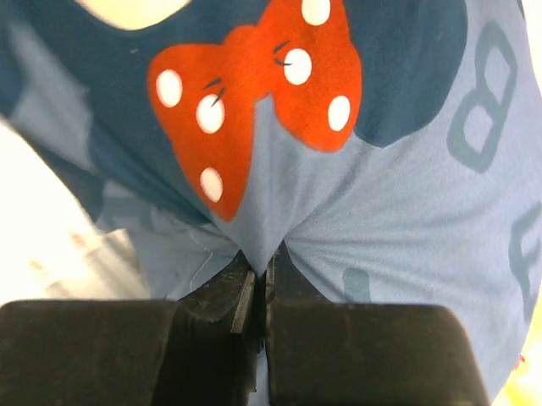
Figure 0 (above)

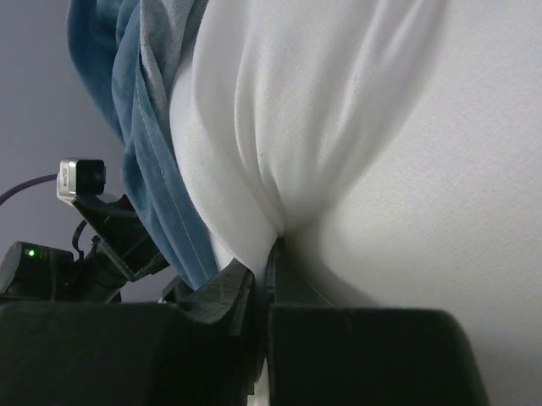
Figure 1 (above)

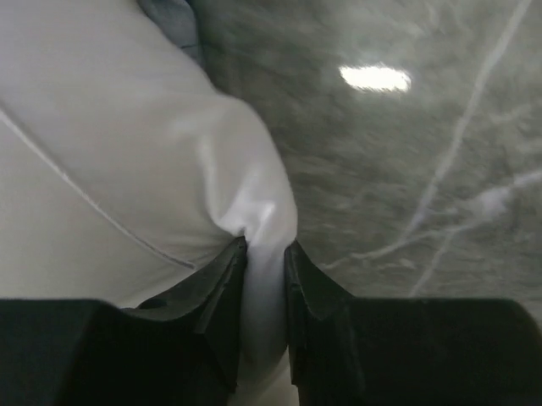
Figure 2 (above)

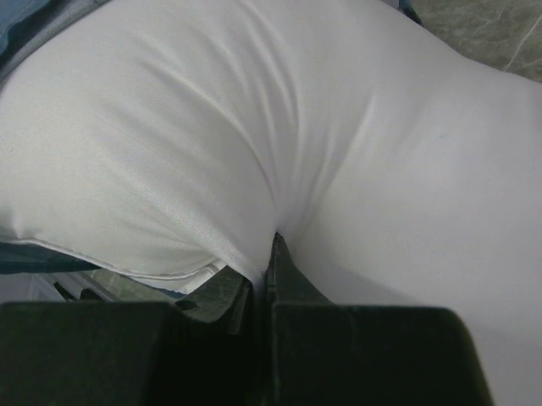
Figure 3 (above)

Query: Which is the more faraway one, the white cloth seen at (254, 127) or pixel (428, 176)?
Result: pixel (428, 176)
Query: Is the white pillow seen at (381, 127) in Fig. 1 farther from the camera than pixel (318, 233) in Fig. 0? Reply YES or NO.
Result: NO.
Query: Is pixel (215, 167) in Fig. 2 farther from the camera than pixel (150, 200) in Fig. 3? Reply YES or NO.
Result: YES.
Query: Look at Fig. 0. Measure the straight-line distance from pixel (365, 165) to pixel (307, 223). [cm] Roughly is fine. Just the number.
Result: 4
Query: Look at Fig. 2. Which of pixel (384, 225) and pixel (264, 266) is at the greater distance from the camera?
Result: pixel (384, 225)
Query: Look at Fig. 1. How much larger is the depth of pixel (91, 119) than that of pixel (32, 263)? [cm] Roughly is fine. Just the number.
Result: 26
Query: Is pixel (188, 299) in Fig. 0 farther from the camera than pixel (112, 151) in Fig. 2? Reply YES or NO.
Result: NO.
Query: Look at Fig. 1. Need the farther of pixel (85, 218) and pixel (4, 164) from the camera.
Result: pixel (4, 164)
